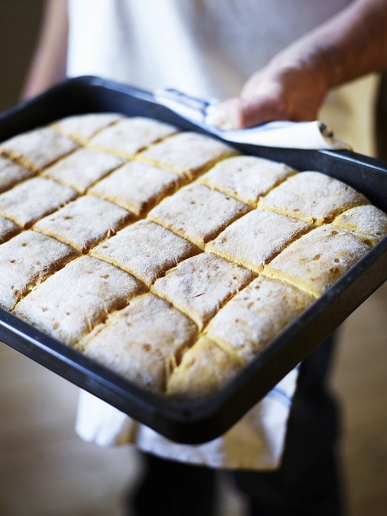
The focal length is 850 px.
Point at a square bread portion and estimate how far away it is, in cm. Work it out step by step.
Pixel: (77, 298)
Edges: (25, 319), (133, 277)
Apparent span = √((133 - 25)² + (319 - 277)²) = 116 px
Physical span ≈ 8.1 cm
Depth = focal length × physical span / apparent span = 850 × 8.1 / 116 = 59.4 cm
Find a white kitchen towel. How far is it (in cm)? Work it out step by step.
Pixel: (217, 452)
Edges: (75, 429), (285, 432)
Apparent span = √((285 - 75)² + (432 - 429)²) = 210 px
Physical span ≈ 18.8 cm
Depth = focal length × physical span / apparent span = 850 × 18.8 / 210 = 76.1 cm
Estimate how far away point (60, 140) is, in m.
0.757
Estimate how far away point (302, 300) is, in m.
0.583
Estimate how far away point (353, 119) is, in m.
0.885
